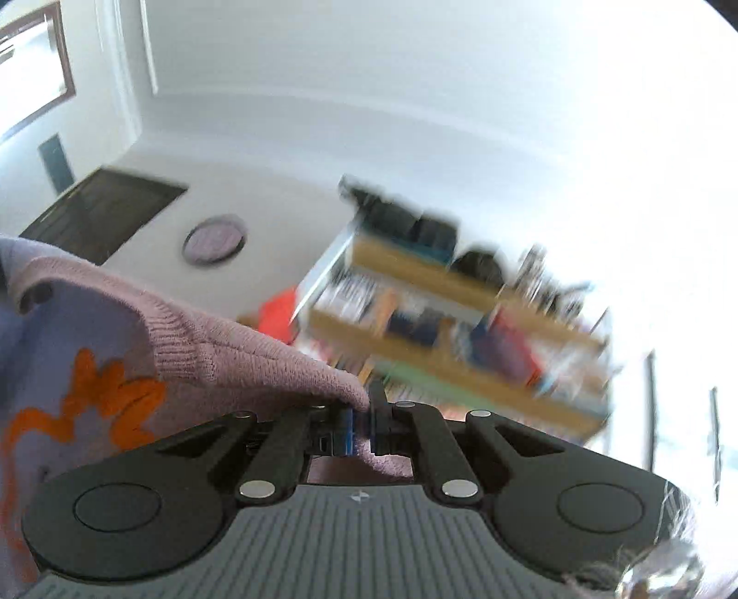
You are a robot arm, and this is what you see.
Check whether the distance from the camera to the round plaque seen at (214, 239) is below 11 ft. Yes
Range to point (508, 117)? Roughly is fine. Close to 4 ft.
How much distance lies between point (331, 110) and the round plaque seen at (214, 239), point to point? Roughly is fine. That's roughly 3 ft.
